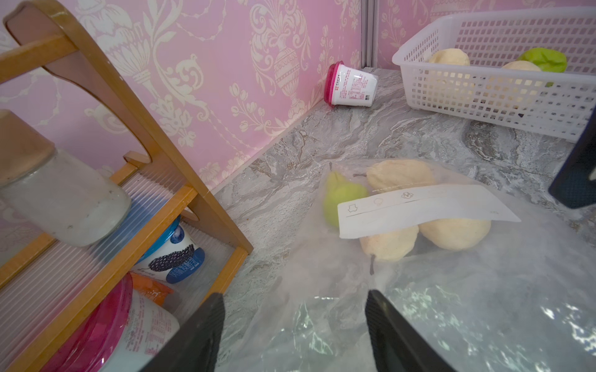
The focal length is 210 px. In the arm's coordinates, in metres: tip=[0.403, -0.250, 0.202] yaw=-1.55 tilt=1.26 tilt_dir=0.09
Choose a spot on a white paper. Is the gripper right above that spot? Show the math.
White paper: at (381, 213)
Going straight down, the gripper lands at: (335, 361)
Error right in the picture ~ 0.068 m
Error up in the picture ~ 0.090 m
Picture right, in the arm's axes = (cos(yaw), sin(yaw)) = (cos(-1.55), sin(-1.55)) = (0.021, -1.000)
Picture up, in the arm's axes = (-sin(yaw), cos(yaw)) = (1.000, 0.021)
Move = error right * picture right + error up * picture up = 0.068 * (0.021, -1.000) + 0.090 * (1.000, 0.021) = (0.091, -0.066) m
New position = tip + move = (0.403, -0.250) + (0.091, -0.066) = (0.494, -0.316) m
Distance to move = sqrt(0.091**2 + (-0.066)**2) = 0.112 m
Lined up (within 0.02 m)? 0.112 >= 0.02, so no
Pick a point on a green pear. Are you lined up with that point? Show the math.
Green pear: at (344, 191)
Going straight down, the gripper lands at: (335, 361)
Error right in the picture ~ 0.041 m
Error up in the picture ~ 0.159 m
Picture right, in the arm's axes = (cos(yaw), sin(yaw)) = (cos(-1.55), sin(-1.55)) = (0.021, -1.000)
Picture up, in the arm's axes = (-sin(yaw), cos(yaw)) = (1.000, 0.021)
Move = error right * picture right + error up * picture up = 0.041 * (0.021, -1.000) + 0.159 * (1.000, 0.021) = (0.160, -0.038) m
New position = tip + move = (0.403, -0.250) + (0.160, -0.038) = (0.563, -0.288) m
Distance to move = sqrt(0.160**2 + (-0.038)**2) = 0.164 m
Lined up (within 0.02 m)? 0.164 >= 0.02, so no
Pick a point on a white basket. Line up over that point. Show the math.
White basket: at (541, 102)
Going straight down, the gripper lands at: (335, 361)
Error right in the picture ~ 0.342 m
Error up in the picture ~ 0.260 m
Picture right, in the arm's axes = (cos(yaw), sin(yaw)) = (cos(-1.55), sin(-1.55)) = (0.021, -1.000)
Picture up, in the arm's axes = (-sin(yaw), cos(yaw)) = (1.000, 0.021)
Move = error right * picture right + error up * picture up = 0.342 * (0.021, -1.000) + 0.260 * (1.000, 0.021) = (0.267, -0.337) m
New position = tip + move = (0.403, -0.250) + (0.267, -0.337) = (0.670, -0.587) m
Distance to move = sqrt(0.267**2 + (-0.337)**2) = 0.430 m
Already lined up (within 0.02 m)? 0.430 >= 0.02, so no
